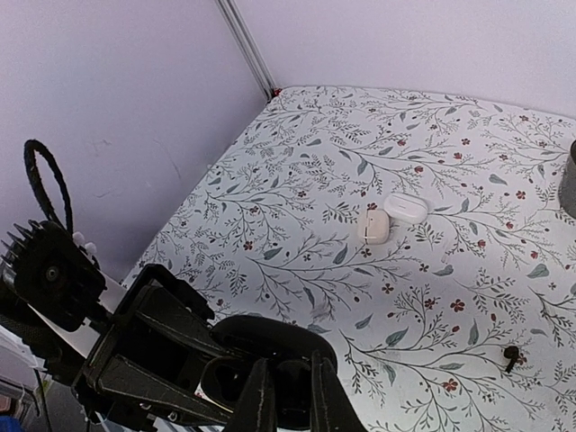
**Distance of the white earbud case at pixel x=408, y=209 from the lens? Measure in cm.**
40.6 cm, roughly.

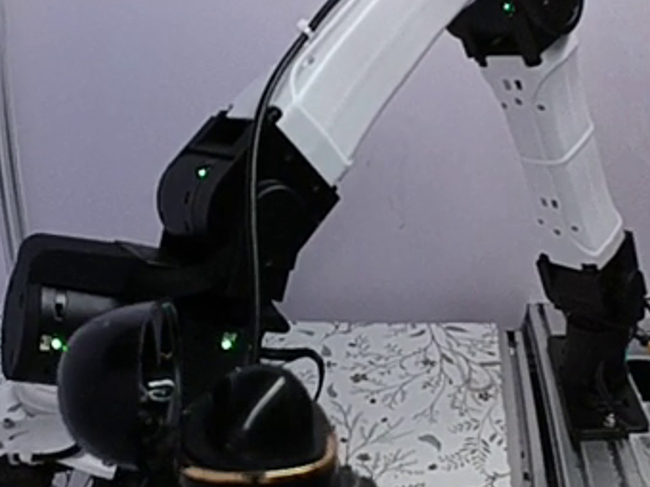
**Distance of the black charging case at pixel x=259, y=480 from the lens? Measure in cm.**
7.5 cm, roughly.

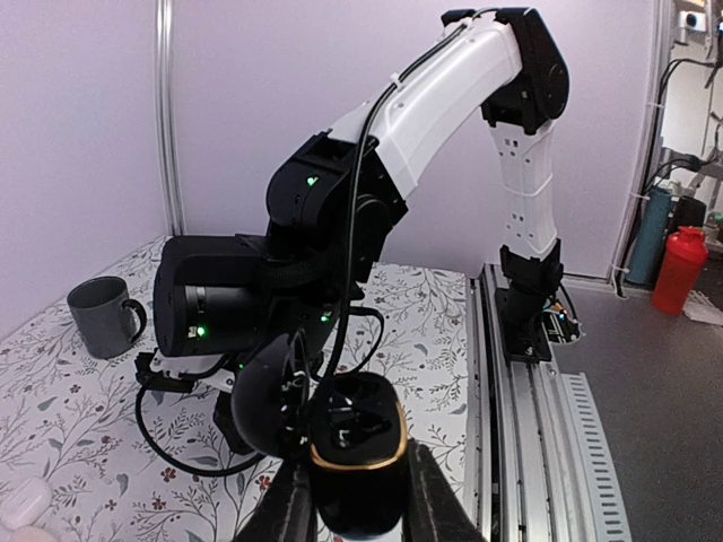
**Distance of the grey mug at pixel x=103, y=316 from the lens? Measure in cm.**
41.5 cm, roughly.

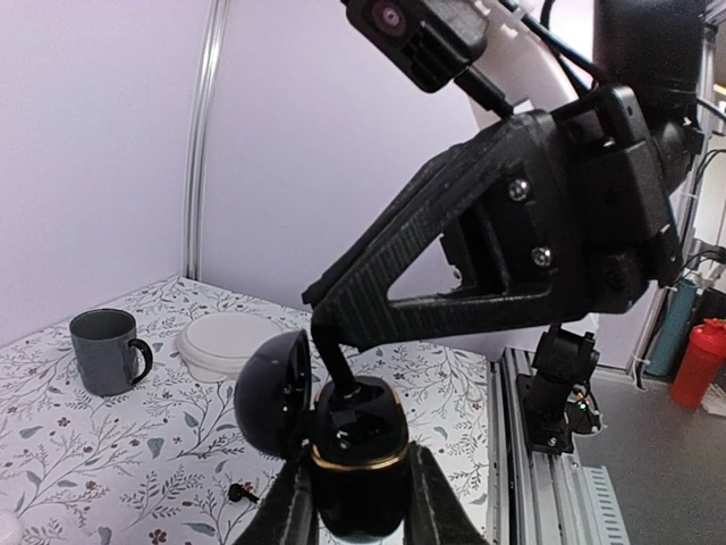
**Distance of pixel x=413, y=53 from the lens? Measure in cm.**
12.8 cm, roughly.

